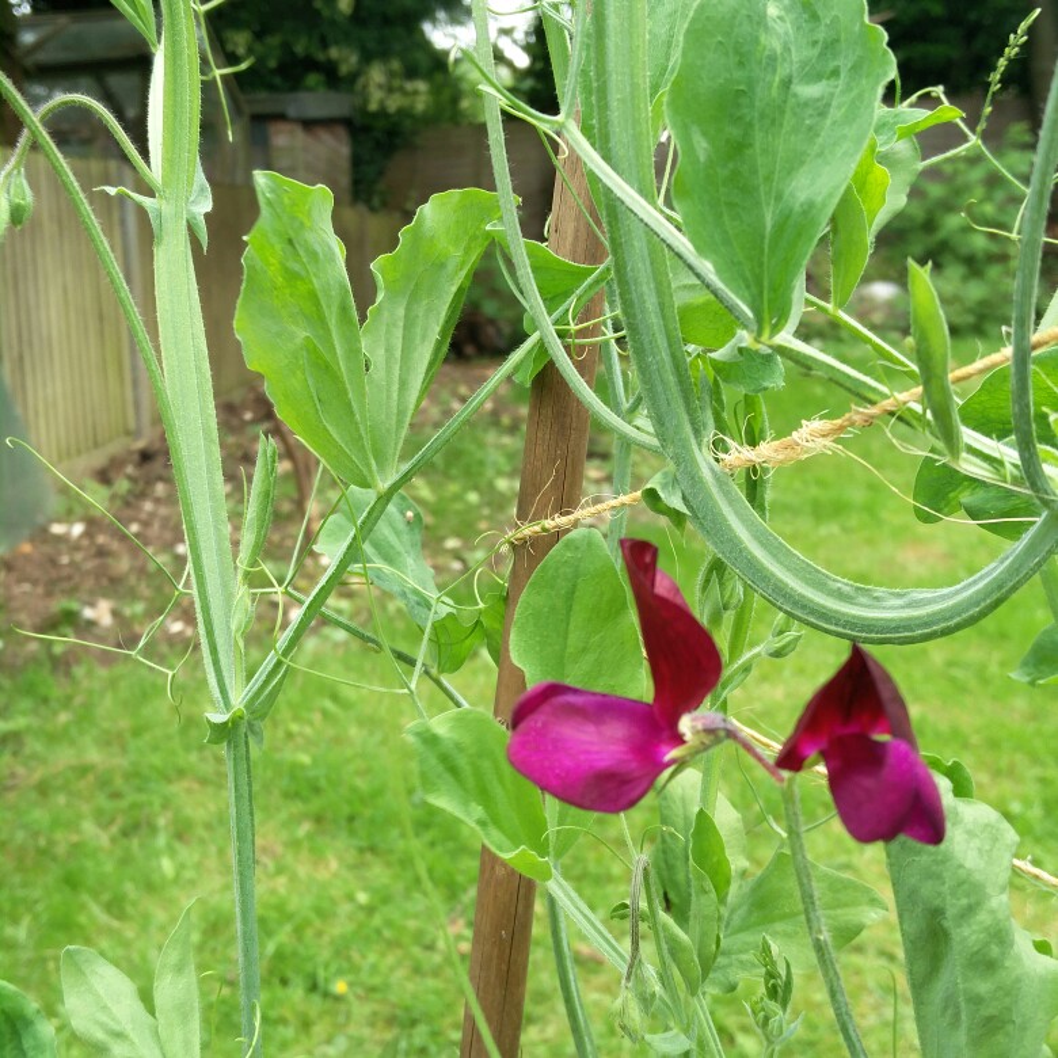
Edge to edge, the broad green leaf seen at x=305, y=324 spans 2.9 cm.
In the comparison of the broad green leaf seen at x=305, y=324 and the magenta flower petal seen at x=670, y=636, the larger is the broad green leaf.
The width across the sweet pea flower seen at x=621, y=727 works out to 4.1 cm.
Of the sweet pea flower seen at x=621, y=727 and the broad green leaf seen at x=305, y=324, nearest the camera position is the sweet pea flower.
